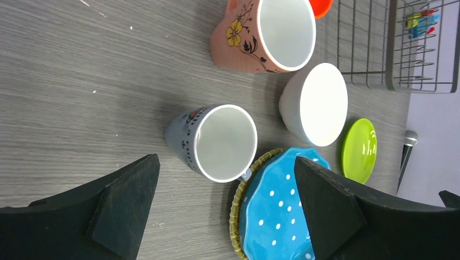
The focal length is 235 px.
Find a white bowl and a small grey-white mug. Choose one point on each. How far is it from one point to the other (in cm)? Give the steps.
White bowl: pixel (320, 103), depth ≈ 34.6 cm
Small grey-white mug: pixel (214, 142), depth ≈ 25.5 cm
Gap across the image ≈ 15.9 cm
Depth gap = 34.6 − 25.5 = 9.1 cm
Total distance = √(gap across the image² + depth gap²) = √(15.9² + 9.1²) = 18.3 cm
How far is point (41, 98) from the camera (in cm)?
19.5
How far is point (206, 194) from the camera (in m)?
0.300
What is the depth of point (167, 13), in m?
0.252
